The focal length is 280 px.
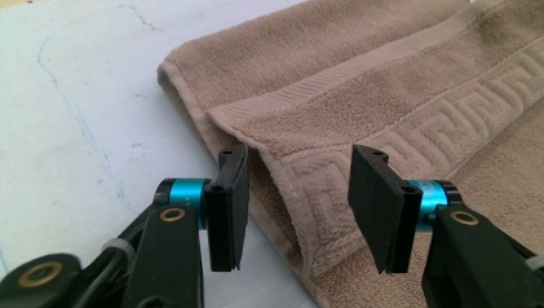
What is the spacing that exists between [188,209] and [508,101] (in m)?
0.234

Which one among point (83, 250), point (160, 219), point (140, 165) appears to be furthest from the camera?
point (140, 165)

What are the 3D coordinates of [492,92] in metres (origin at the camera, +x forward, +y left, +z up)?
(0.202, -0.161, 0.045)

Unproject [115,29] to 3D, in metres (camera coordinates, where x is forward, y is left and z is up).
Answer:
(0.198, 0.111, 0.088)

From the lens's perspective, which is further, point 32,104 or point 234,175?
point 32,104

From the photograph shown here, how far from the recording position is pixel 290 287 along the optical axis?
13.3 centimetres

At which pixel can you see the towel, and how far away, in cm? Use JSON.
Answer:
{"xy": [387, 101], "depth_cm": 18.5}

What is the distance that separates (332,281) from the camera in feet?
0.402

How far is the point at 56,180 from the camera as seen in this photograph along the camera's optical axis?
0.467ft

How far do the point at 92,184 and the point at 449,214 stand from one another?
0.512 ft

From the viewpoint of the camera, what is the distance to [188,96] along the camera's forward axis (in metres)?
0.164

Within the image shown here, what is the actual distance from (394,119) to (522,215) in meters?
0.094

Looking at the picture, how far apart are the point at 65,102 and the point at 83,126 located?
0.83 inches

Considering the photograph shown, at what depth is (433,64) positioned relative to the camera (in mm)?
212

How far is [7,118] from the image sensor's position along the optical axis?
0.155 meters

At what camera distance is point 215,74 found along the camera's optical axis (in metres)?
0.174

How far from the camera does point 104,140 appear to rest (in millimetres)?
157
